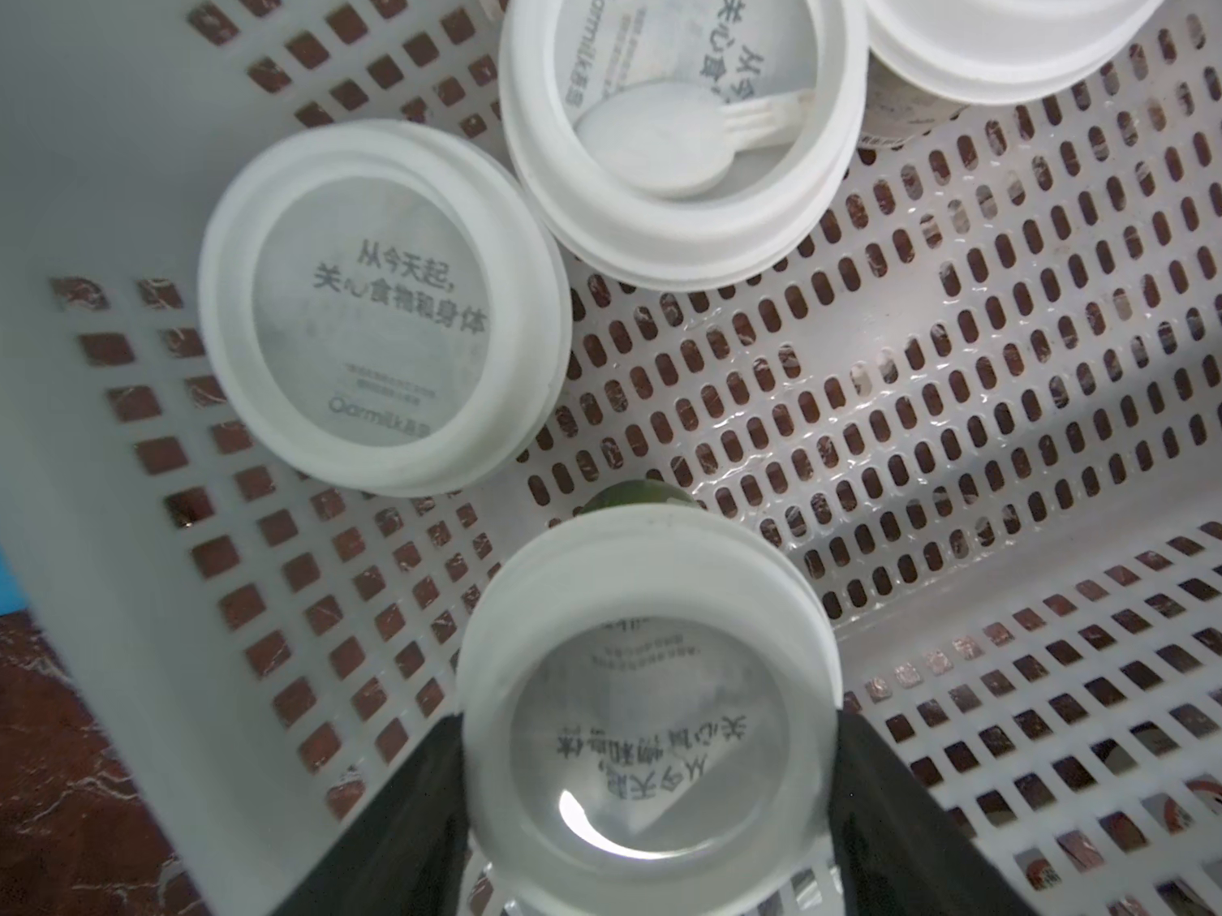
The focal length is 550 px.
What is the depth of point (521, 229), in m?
0.105
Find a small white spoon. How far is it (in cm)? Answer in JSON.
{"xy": [661, 133], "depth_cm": 10.4}
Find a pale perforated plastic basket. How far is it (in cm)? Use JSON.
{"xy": [1062, 400], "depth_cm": 18.6}
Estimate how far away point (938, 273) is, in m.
0.179
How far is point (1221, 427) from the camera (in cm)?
18.4
